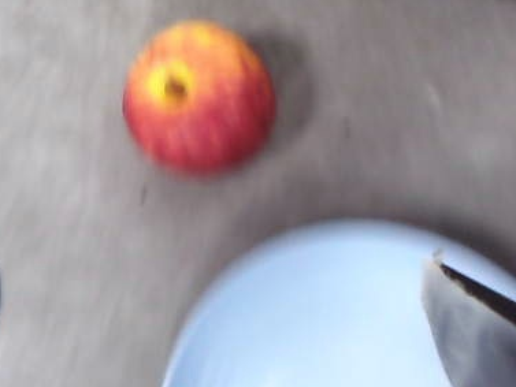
Let me know the depth of the apple at [199, 97]. Tell me briefly.
Answer: 286mm or so.
Set the gripper width for the apple at [199, 97]: how wide is it? Tell me briefly.
Answer: About 77mm, judging by the image.
Estimate the camera's range to the blue plate at [346, 353]. Tell me briefly.
Answer: Somewhere near 304mm.
